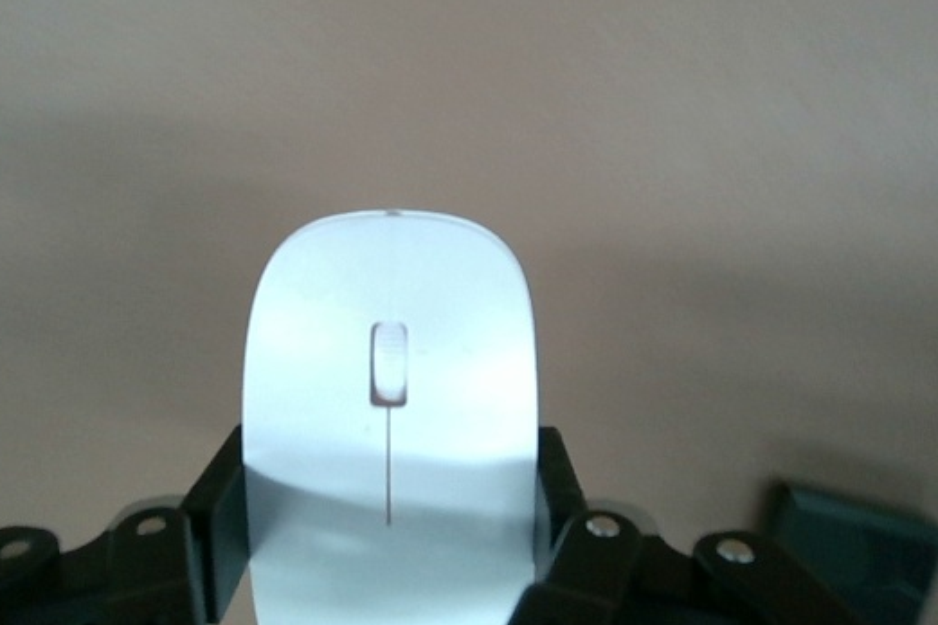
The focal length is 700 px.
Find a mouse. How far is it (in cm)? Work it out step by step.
Position in the image: (391, 366)
Opposite edges: (243, 426), (537, 426)
Apparent size = 537 - 243 = 294 px
True size ≈ 5.6 cm
Depth = focal length × true size / apparent size = 700 × 5.6 / 294 = 13.3 cm
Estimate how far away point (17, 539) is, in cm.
10.7
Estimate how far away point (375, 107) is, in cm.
29.7
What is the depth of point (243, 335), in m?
0.312
